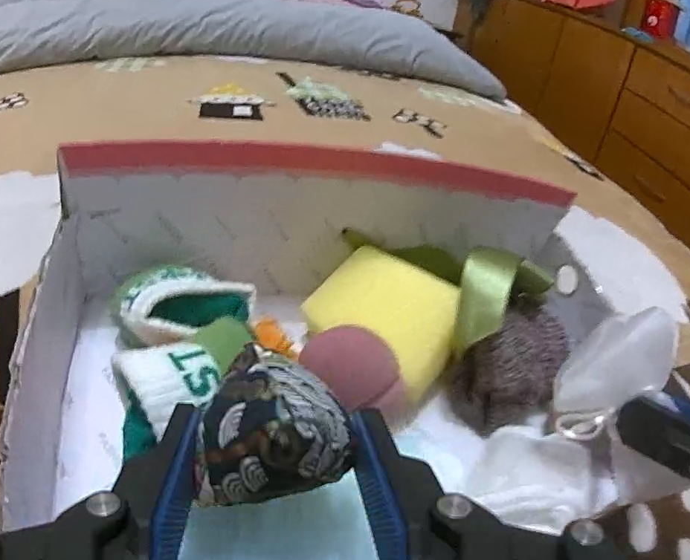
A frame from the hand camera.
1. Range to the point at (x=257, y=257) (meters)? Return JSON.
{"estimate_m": 0.231}
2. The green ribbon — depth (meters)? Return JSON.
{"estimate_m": 0.193}
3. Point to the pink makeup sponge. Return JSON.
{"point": [352, 366]}
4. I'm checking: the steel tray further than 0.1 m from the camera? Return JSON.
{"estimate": null}
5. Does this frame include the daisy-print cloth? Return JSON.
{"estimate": false}
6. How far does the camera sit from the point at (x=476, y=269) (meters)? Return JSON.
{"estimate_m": 0.203}
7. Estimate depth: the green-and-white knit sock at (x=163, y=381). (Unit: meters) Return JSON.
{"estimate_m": 0.122}
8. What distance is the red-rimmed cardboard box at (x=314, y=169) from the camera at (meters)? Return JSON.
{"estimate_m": 0.204}
